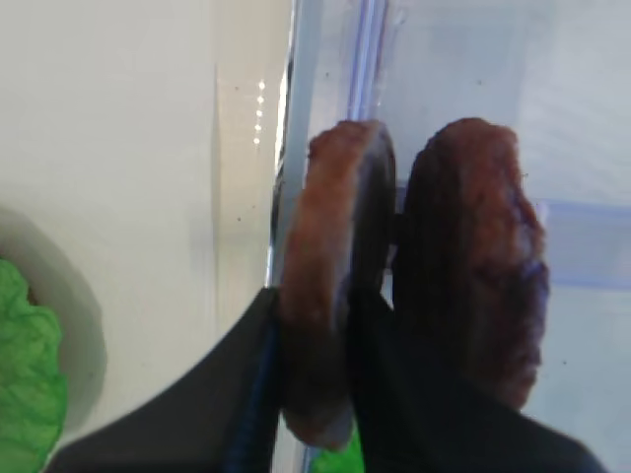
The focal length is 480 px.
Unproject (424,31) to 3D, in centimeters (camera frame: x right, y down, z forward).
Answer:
(3.7, -6.6, 16.9)

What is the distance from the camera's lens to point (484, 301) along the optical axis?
0.314 feet

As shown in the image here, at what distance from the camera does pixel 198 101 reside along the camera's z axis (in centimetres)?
17.4

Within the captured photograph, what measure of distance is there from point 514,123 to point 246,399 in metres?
0.149

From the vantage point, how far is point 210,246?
0.189m

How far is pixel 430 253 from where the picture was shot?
128 millimetres

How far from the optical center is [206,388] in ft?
0.243

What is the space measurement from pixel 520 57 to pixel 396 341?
12.8 centimetres

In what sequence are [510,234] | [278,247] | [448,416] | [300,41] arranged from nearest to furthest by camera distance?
[448,416]
[510,234]
[300,41]
[278,247]

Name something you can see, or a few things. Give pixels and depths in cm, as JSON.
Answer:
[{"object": "meat patty", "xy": [330, 256], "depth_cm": 9.9}]

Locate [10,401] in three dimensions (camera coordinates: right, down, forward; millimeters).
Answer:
(-114, 67, 180)

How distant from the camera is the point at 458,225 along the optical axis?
0.108 m

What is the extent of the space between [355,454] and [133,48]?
0.177 m

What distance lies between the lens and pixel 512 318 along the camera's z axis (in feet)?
0.309

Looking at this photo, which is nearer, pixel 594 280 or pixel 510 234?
pixel 510 234

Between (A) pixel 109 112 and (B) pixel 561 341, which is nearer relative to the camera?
(A) pixel 109 112

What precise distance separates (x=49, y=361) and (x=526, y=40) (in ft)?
0.671

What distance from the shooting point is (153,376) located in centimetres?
20.4
